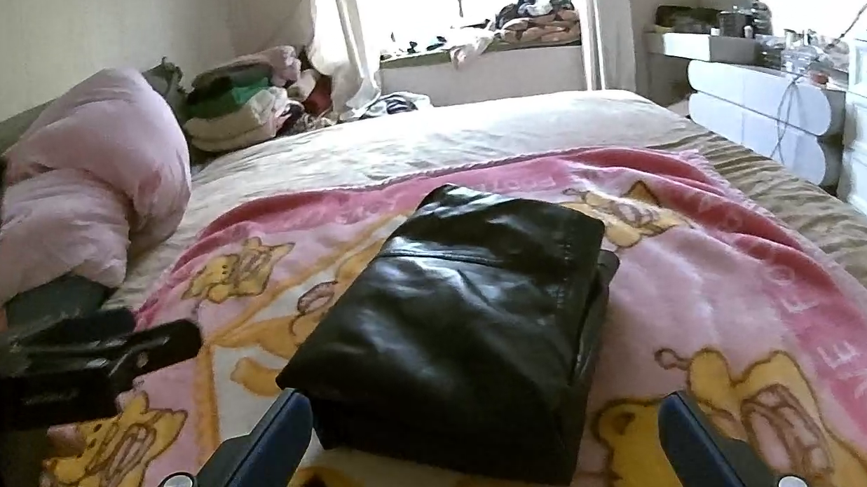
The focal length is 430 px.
Is the measured width of the black leather garment seen at 461,328 below 42 centimeters?
A) No
B) Yes
Answer: B) Yes
If the robot picked up the windowsill seen at 483,50 and carried it over to the black leather garment seen at 461,328, would it move up or down in the image?
A) up
B) down
Answer: B) down
If the robot picked up the black leather garment seen at 461,328 and set it down at the windowsill seen at 483,50, would the object move farther from the camera or closer to the camera?
A) closer
B) farther
Answer: B) farther
